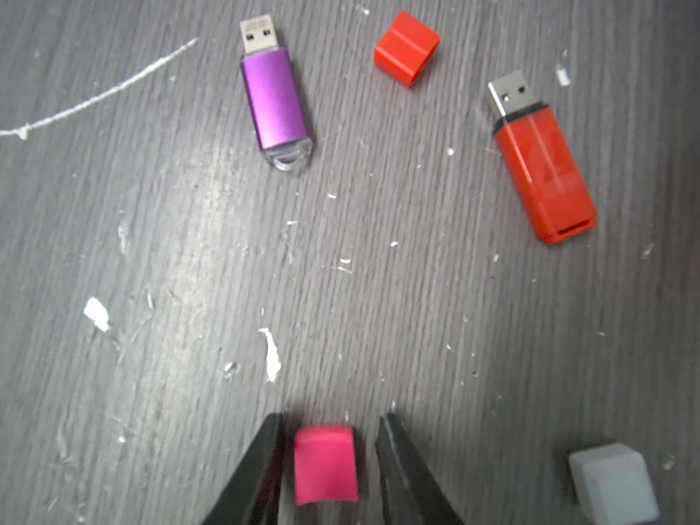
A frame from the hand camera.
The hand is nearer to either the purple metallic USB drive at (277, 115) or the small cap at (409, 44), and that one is the purple metallic USB drive.
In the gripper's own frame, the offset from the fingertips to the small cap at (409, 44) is 2.3 cm right, 10.0 cm up and 5.7 cm forward.
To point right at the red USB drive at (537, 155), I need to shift 6.2 cm right and 7.0 cm up.
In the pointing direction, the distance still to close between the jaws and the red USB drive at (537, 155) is 3.6 cm.
